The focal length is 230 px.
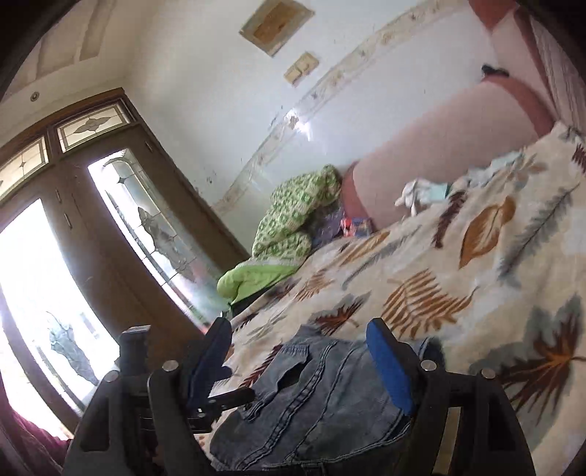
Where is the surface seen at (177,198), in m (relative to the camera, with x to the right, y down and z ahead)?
(-0.794, -0.397, 1.308)

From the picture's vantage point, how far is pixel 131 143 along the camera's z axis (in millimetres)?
1165

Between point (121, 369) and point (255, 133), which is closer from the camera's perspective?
point (121, 369)

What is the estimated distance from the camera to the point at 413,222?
0.511 m

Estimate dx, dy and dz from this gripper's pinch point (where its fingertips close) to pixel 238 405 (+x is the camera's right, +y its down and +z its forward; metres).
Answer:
(-0.062, 0.115, 0.061)

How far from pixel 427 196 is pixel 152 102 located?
193.7 centimetres

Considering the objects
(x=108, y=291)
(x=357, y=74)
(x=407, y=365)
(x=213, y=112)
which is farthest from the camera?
(x=213, y=112)

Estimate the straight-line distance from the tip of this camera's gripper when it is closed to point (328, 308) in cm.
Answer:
35.5

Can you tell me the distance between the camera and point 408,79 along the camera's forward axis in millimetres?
577

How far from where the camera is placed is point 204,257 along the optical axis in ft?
4.324

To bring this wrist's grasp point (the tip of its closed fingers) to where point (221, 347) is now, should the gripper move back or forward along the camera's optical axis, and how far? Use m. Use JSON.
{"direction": "back", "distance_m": 0.033}

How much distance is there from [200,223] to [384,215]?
1.152m

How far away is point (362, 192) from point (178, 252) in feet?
3.542

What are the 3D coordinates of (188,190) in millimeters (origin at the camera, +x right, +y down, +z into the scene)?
(-750, -467, 1372)

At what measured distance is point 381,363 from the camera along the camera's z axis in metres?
0.089

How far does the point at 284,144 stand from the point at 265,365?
992mm

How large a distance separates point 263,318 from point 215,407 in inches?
20.68

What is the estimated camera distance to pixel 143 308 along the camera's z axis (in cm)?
96.5

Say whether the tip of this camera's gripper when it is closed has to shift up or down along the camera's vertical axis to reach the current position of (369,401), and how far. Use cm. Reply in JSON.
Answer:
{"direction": "down", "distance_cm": 8.4}

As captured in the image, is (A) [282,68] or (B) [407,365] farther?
(A) [282,68]

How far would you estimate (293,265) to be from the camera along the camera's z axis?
80.7 centimetres

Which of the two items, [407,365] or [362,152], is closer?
[407,365]

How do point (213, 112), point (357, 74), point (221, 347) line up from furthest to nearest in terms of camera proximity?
point (213, 112)
point (357, 74)
point (221, 347)

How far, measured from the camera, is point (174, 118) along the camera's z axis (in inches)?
47.41

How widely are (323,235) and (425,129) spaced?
531 mm

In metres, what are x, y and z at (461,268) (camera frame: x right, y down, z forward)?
(0.242, 0.015, 0.266)

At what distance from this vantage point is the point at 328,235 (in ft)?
2.744
